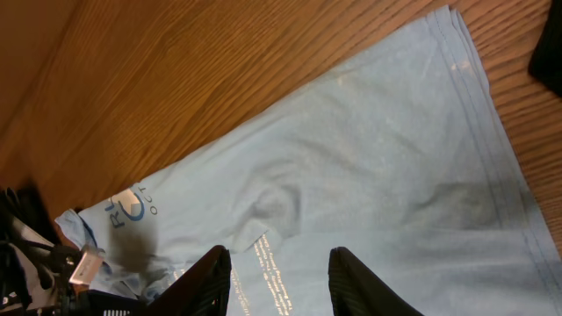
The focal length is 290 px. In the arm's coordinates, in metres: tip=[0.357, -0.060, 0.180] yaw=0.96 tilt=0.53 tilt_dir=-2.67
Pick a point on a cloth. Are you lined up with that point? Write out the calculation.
Cloth: pixel (370, 169)
Where the gripper would land: (374, 162)
Gap right in the image ≈ -0.003 m
Gap up in the image ≈ -0.008 m
Image right, in the arm's axes = (cos(yaw), sin(yaw)) = (cos(0.96), sin(0.96)) = (0.574, 0.819)
Image up, in the arm's axes = (-sin(yaw), cos(yaw)) = (-0.819, 0.574)
Move = gap right · image right + gap up · image up = -0.003 · (0.574, 0.819) + (-0.008) · (-0.819, 0.574) = (0.005, -0.007) m
Target = tip + move = (0.357, -0.060) + (0.005, -0.007) = (0.362, -0.067) m
Length of the move = √(0.005² + (-0.007)²) = 0.009 m
Lined up (within 0.02 m)? 0.009 < 0.02, so yes
